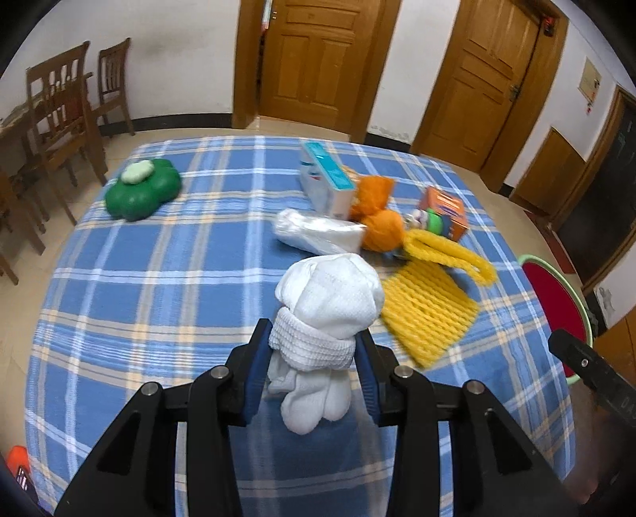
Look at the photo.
How far is point (190, 387) to point (149, 341) (m)? Round it.
0.1
Find the distance between point (127, 150) and the camera. [m] Round it.
1.3
I'm checking: point (235, 129) further than 2 metres from the camera? Yes or no?
No
